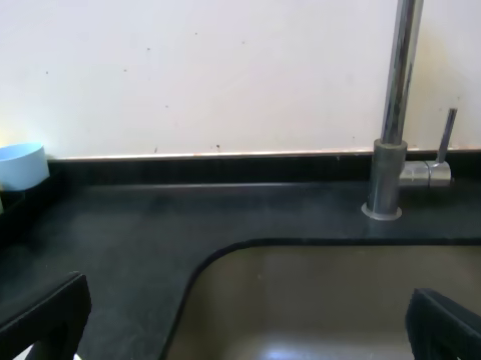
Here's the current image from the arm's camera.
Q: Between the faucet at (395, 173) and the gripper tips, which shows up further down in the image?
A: the gripper tips
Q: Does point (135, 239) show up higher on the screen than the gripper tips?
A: yes
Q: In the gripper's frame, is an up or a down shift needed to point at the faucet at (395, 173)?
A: down
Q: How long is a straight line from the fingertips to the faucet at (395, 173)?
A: 0.347 meters
